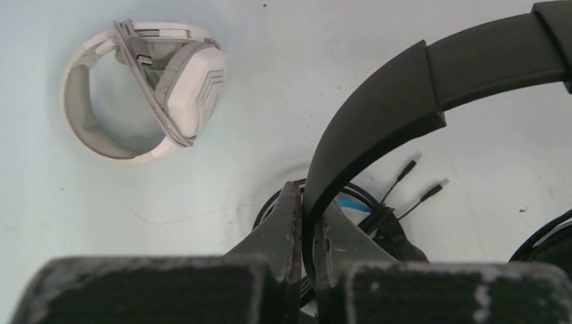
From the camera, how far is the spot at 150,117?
52.8 centimeters
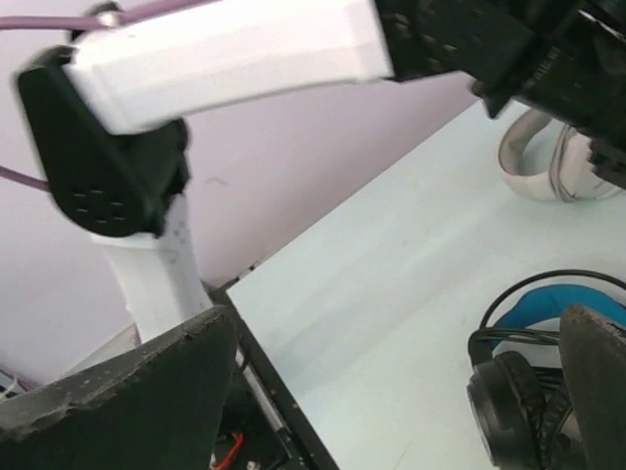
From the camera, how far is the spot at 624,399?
9.7 centimeters
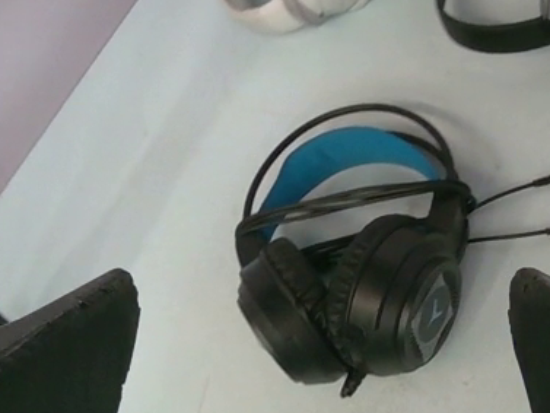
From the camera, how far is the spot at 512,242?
42.8 centimeters
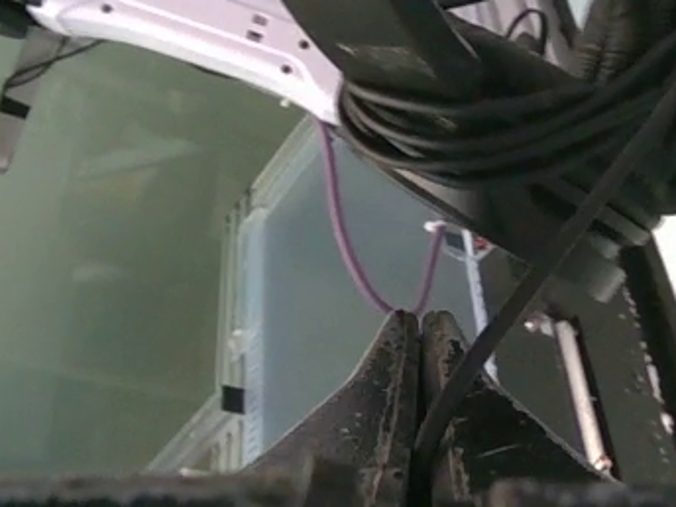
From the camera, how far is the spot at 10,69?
89.1 centimeters
